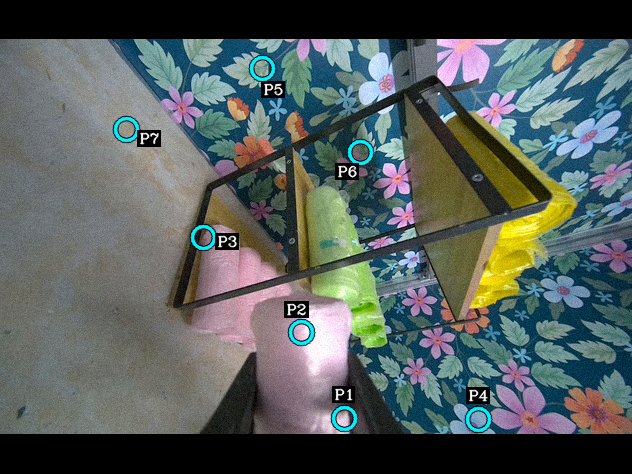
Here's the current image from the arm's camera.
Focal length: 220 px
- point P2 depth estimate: 7 cm
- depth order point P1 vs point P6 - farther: Point P6
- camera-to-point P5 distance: 36 cm
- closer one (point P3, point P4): Point P3
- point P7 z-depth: 28 cm
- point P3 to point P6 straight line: 34 cm
